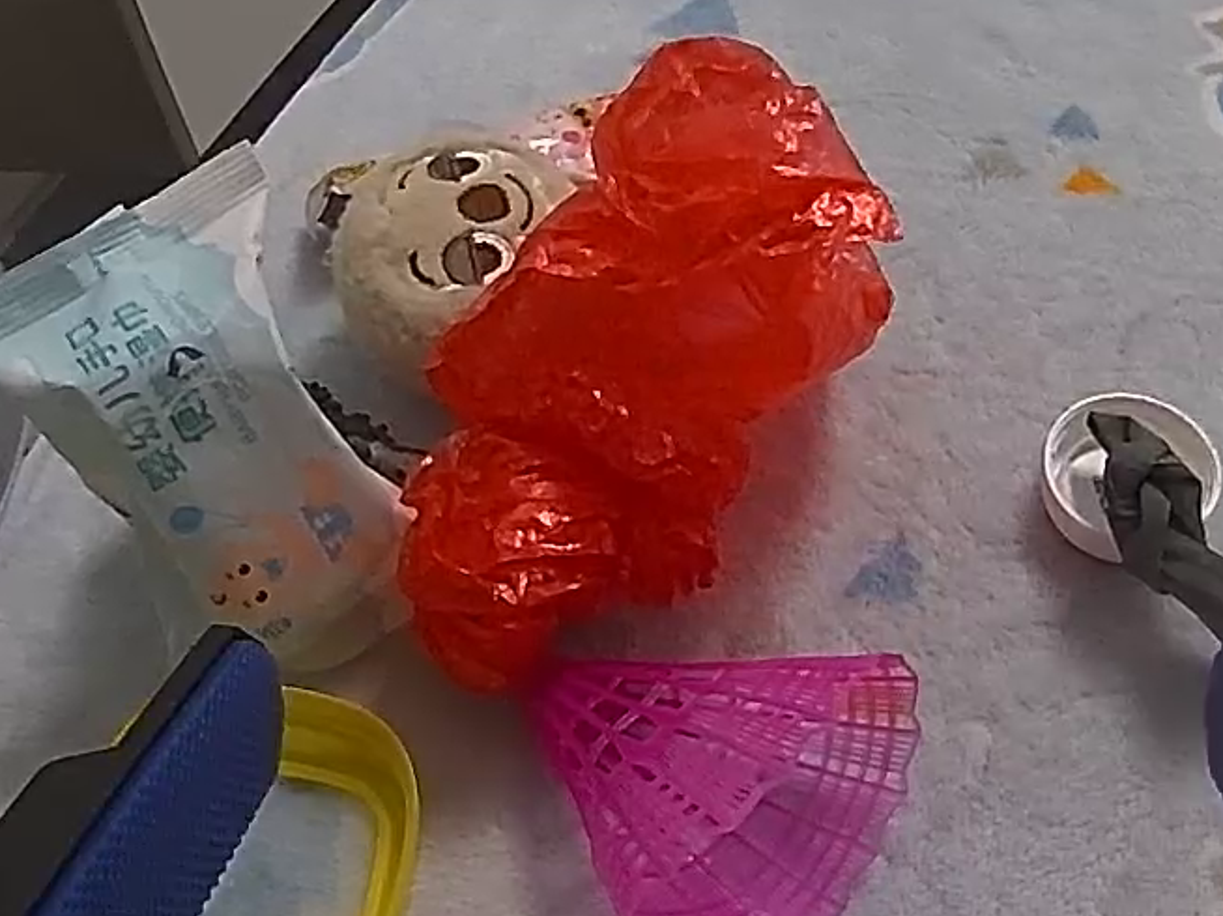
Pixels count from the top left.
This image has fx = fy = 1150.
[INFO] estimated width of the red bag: 59 mm
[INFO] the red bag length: 123 mm
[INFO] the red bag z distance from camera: 197 mm
